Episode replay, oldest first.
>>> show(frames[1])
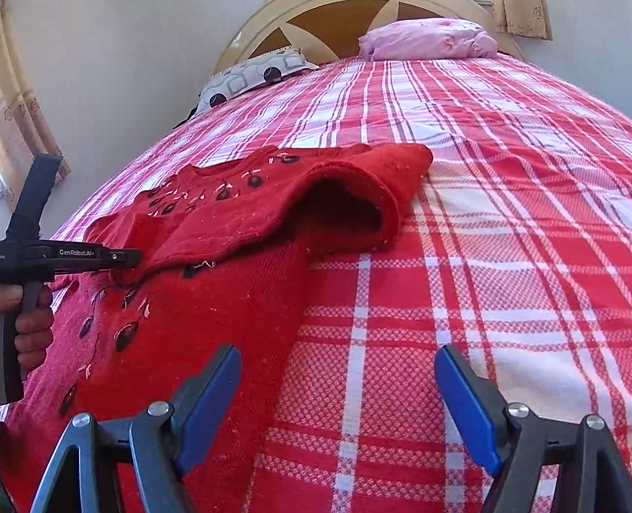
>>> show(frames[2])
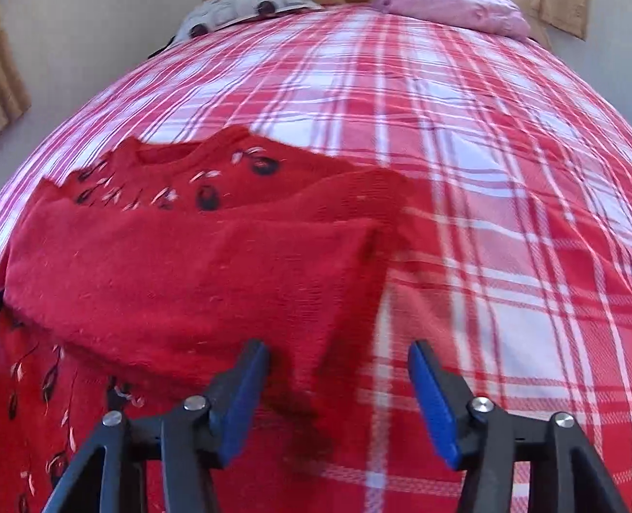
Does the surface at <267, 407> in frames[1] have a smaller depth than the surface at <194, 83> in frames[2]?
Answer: yes
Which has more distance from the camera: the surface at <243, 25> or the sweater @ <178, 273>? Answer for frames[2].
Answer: surface at <243, 25>
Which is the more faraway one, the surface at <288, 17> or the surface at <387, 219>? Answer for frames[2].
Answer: surface at <288, 17>
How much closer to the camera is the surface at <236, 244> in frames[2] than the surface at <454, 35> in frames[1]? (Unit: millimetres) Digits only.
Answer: 696
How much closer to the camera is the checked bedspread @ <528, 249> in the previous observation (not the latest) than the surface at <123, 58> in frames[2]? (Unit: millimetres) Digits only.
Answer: 1149
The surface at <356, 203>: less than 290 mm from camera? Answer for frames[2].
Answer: yes
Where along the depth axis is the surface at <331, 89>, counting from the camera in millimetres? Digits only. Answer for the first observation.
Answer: 724
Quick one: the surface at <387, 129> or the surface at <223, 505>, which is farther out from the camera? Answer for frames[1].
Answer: surface at <387, 129>
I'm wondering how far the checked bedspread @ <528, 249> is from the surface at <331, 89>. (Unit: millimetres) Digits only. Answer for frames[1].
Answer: 736
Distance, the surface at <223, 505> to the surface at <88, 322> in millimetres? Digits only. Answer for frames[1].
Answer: 246
